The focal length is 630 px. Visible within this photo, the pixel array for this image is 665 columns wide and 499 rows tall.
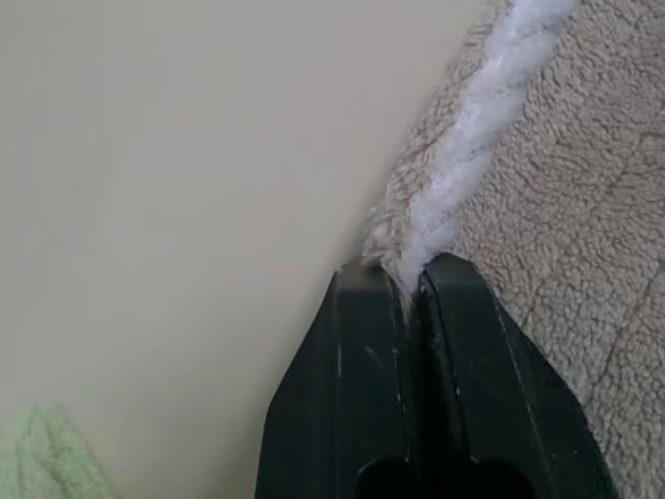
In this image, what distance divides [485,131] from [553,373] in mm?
45

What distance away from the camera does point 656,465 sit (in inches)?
3.05

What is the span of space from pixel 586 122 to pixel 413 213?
0.119 ft

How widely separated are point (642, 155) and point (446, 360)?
52mm

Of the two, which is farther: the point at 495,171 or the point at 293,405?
the point at 495,171

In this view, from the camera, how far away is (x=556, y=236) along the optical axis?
3.73 inches

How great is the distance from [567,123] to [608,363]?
1.55 inches

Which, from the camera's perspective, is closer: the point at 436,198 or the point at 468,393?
the point at 468,393

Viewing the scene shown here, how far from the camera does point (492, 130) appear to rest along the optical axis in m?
0.100

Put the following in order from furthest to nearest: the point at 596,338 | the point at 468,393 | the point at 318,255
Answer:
the point at 318,255
the point at 596,338
the point at 468,393

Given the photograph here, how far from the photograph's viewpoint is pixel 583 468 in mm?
59

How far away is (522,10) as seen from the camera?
103 mm

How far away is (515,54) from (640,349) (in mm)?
51

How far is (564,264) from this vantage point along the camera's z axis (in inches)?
3.65

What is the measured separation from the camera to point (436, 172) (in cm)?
9.2

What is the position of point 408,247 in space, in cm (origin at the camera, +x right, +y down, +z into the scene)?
(1.0, 0.0, 8.5)

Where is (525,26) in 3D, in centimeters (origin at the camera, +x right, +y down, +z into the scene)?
(3.3, -3.8, 10.3)

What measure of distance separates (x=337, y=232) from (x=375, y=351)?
0.175 feet

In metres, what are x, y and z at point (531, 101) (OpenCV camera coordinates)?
(0.033, -0.025, 0.102)

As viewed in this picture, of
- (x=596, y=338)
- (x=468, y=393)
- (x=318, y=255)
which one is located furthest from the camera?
(x=318, y=255)

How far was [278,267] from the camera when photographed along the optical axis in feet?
0.429

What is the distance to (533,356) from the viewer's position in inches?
2.72

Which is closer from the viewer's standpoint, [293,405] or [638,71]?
[293,405]
